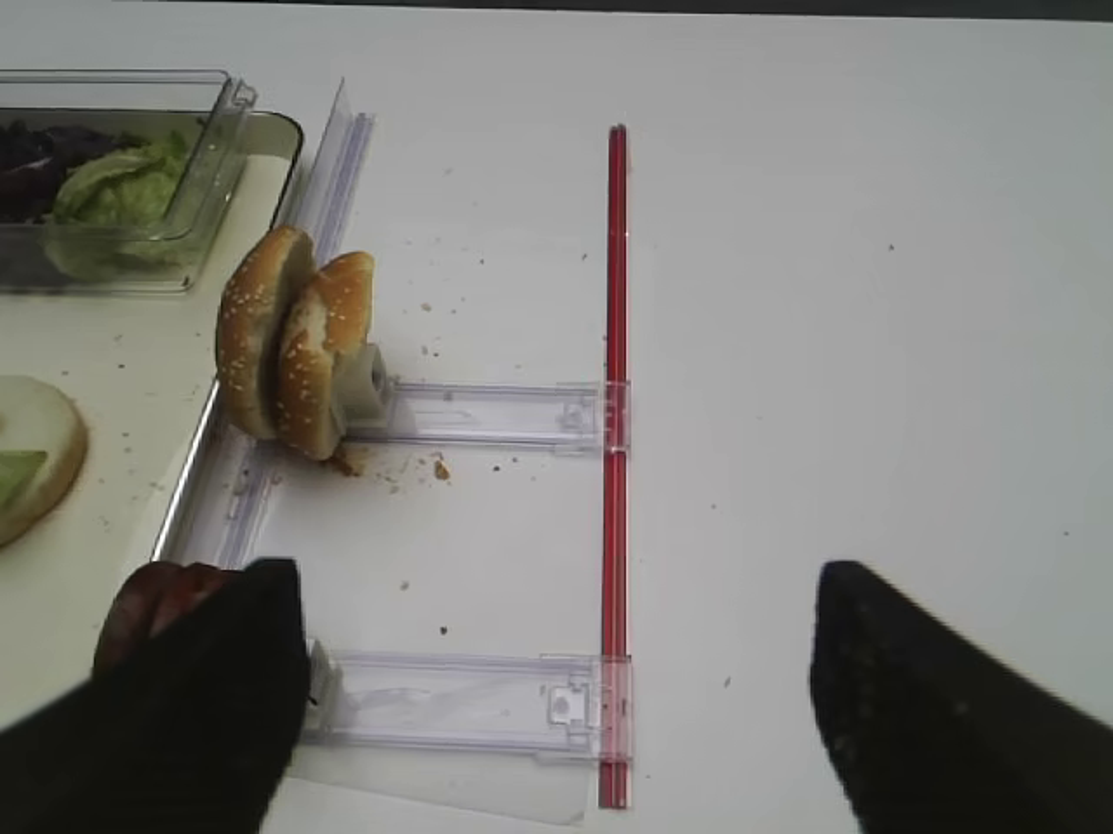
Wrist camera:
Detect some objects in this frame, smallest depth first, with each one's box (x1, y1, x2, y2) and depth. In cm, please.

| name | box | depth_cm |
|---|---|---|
| clear plastic rail | [303, 641, 633, 761] | 32.8 |
| red strip | [600, 125, 628, 810] | 35.6 |
| green lettuce | [0, 450, 47, 509] | 36.8 |
| clear plastic rail | [346, 382, 630, 453] | 41.0 |
| metal tray | [0, 113, 303, 725] | 42.4 |
| clear plastic container | [0, 71, 256, 292] | 47.4 |
| green lettuce | [47, 132, 197, 278] | 47.8 |
| clear plastic rail | [292, 82, 374, 262] | 49.7 |

